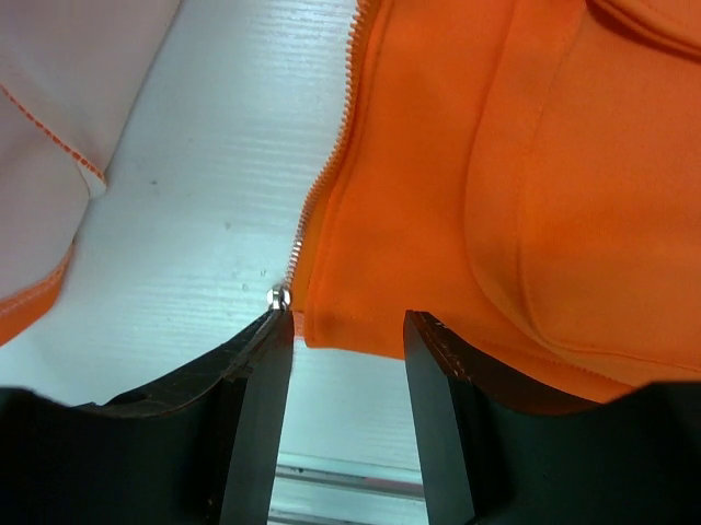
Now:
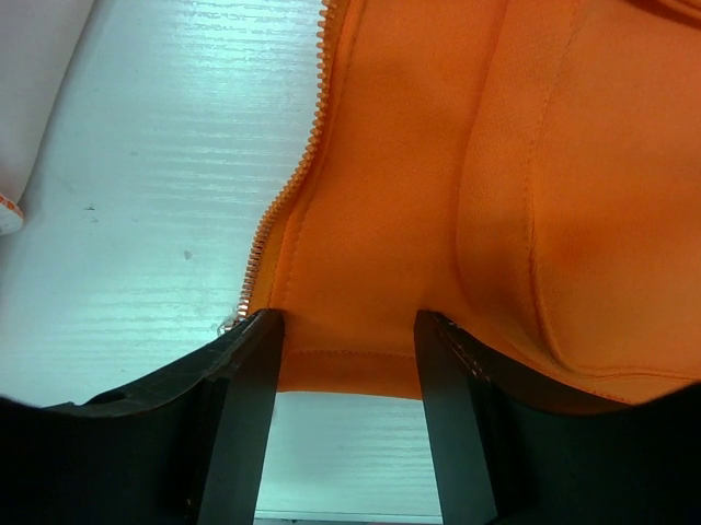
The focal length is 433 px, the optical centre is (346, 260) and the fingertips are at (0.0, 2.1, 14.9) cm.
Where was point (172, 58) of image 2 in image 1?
[227, 64]
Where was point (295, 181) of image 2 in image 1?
[329, 167]
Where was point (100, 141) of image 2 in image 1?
[166, 129]
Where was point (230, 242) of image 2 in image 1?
[262, 216]
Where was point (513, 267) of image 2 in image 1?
[504, 252]
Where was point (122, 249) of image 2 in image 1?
[176, 218]
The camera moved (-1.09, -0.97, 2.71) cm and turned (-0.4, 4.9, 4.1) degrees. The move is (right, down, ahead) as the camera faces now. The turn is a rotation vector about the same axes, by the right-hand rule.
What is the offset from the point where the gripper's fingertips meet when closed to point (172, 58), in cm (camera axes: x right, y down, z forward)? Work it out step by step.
In image 1: (227, 64)
Lens distortion: small
With the camera's turn undone = (227, 64) rotated by (0.4, -4.9, -4.1) degrees = (171, 65)
Shift in y = 65 - 58 = 7 px, too small to triangulate
Estimated depth ≈ 13.0 cm
Right of the camera ≈ -5.3 cm
Down from the camera ≈ -6.2 cm
Offset = (right, down, depth) - fingertips = (-5.3, -6.2, 13.0) - (0.0, 2.1, 14.9) = (-5.3, -8.3, -1.9) cm
Between the fingers? no
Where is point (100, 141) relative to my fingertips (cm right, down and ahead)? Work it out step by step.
In image 1: (166, 129)
Lens distortion: small, but the point shifts too little to triangulate reliably
Estimated depth ≈ 13.6 cm
Right of the camera = (x - centre x) × depth / focal length = (100 - 346) × 13.6 / 433 = -7.7 cm
Down from the camera = (y - centre y) × depth / focal length = (141 - 260) × 13.6 / 433 = -3.7 cm
Offset = (right, down, depth) - fingertips = (-7.7, -3.7, 13.6) - (0.0, 2.1, 14.9) = (-7.7, -5.8, -1.3) cm
Between the fingers? no
